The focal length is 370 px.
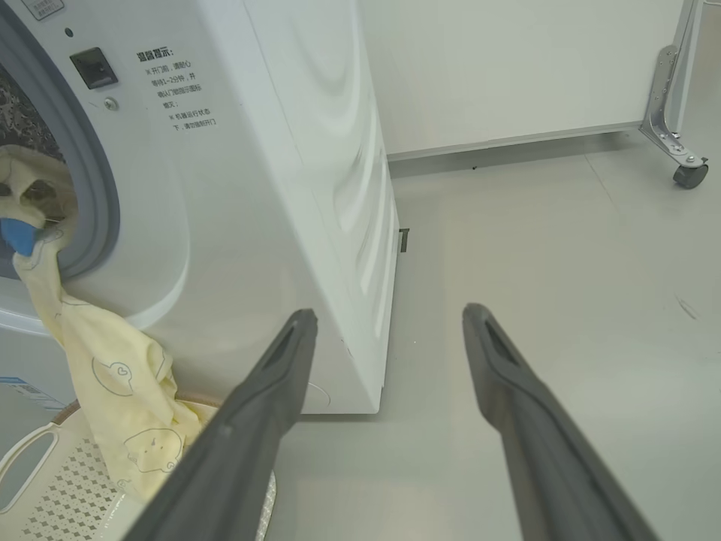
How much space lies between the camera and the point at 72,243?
0.37 m

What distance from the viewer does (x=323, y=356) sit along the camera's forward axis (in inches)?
16.30

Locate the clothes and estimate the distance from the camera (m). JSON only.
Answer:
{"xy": [115, 376], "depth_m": 0.413}

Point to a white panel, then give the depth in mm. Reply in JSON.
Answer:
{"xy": [513, 68], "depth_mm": 747}

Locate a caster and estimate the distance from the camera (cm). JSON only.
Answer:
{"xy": [683, 173], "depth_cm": 71.4}

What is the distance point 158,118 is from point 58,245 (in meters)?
0.24

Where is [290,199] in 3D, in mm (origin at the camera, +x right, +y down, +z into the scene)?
(-51, -53, 282)

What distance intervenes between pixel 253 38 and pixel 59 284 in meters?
0.32

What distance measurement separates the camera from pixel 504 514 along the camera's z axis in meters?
0.40

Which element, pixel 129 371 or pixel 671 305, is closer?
pixel 129 371

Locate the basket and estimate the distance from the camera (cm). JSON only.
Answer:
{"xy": [25, 457], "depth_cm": 47.7}

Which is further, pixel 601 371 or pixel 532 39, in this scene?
pixel 532 39

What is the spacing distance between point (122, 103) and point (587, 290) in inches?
25.92

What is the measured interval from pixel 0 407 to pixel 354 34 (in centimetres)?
93.4

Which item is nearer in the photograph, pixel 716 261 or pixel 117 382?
pixel 117 382

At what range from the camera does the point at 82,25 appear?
8.91 inches

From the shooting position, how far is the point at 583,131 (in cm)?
83.3

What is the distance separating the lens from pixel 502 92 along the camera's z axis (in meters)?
0.79

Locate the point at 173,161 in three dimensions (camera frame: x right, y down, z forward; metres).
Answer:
(-0.126, -0.074, 0.262)

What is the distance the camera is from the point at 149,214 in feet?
1.08

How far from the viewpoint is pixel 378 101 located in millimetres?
811
